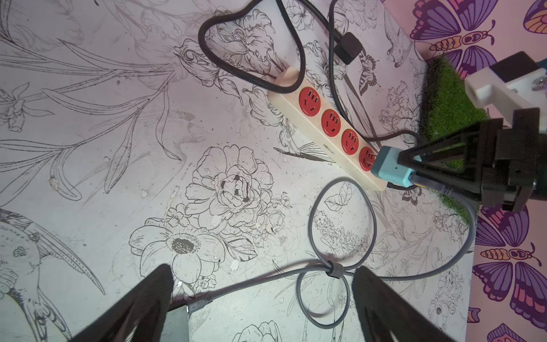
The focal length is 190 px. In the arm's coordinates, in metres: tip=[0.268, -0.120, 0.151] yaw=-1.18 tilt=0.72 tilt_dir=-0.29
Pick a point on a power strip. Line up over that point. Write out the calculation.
Power strip: pixel (302, 106)
Going straight down, the gripper lands at: (205, 223)
Offset right in the picture ≈ 0.114 m
Offset up in the picture ≈ 0.136 m
Picture right, in the arm's axes = (cos(yaw), sin(yaw)) = (cos(-1.18), sin(-1.18)) = (0.381, -0.925)
Picture up, in the arm's axes = (-sin(yaw), cos(yaw)) = (0.925, 0.381)
Move = offset right · picture right + offset up · picture up = 0.114 · (0.381, -0.925) + 0.136 · (0.925, 0.381) = (0.169, -0.054) m
New position = tip + move = (0.268, -0.120) + (0.169, -0.054) = (0.437, -0.174) m
Distance to move = √(0.169² + (-0.054)²) = 0.177 m
Lined up to begin with (within 0.02 m)? 0.177 ≥ 0.02, so no
